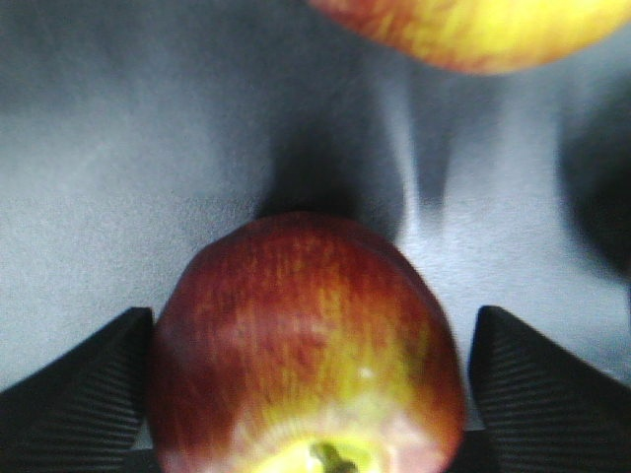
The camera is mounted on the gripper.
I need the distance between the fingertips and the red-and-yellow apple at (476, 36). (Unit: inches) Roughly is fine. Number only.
3
